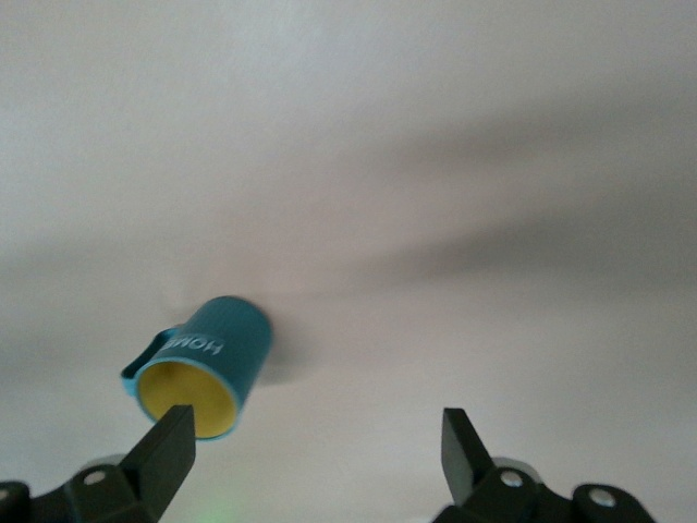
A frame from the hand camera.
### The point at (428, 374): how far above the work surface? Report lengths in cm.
0.0 cm.

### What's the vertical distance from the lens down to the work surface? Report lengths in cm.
31.6 cm.

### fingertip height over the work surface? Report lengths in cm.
19.4 cm.

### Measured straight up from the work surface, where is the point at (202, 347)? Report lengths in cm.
8.3 cm.

